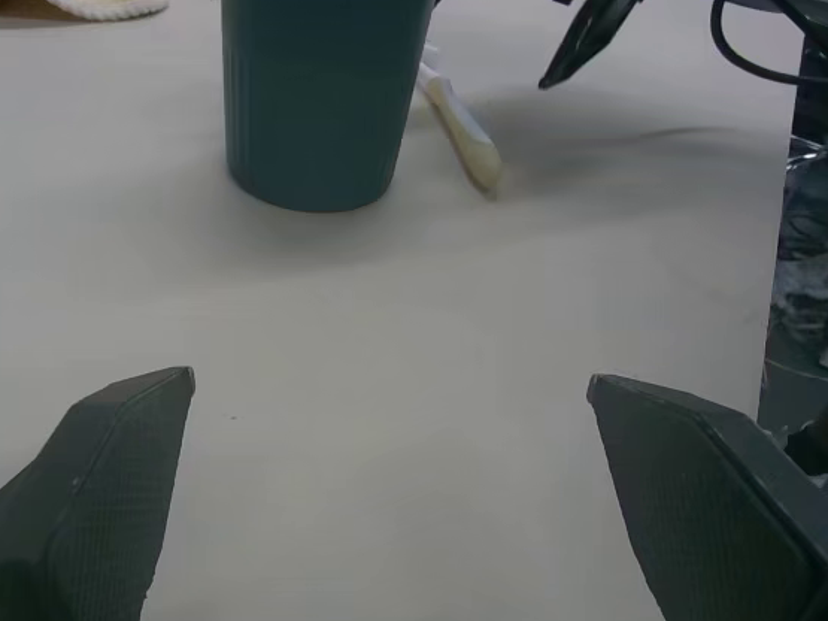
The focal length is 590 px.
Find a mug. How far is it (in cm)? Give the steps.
Location: (318, 99)
Endpoints: (224, 103), (409, 103)
Size in pixels = 409 - 224 = 185 px
True size ≈ 6.6 cm
Depth = focal length · true size / size in pixels = 590 · 6.6 / 185 = 21.0 cm
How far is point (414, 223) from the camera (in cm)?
22.8
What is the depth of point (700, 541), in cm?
7.0
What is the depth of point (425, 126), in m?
0.29
